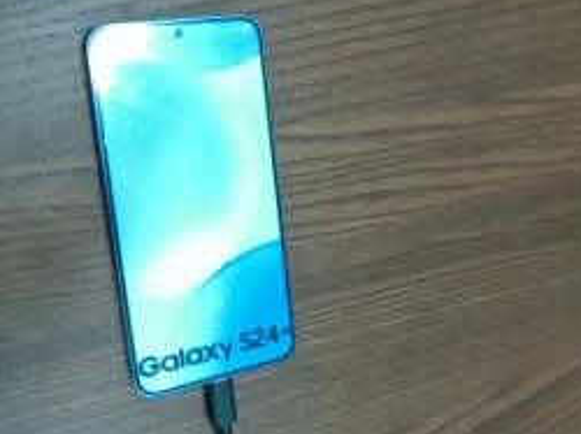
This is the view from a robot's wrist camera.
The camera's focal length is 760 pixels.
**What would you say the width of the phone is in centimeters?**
~7.2 centimeters

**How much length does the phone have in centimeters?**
~15.6 centimeters

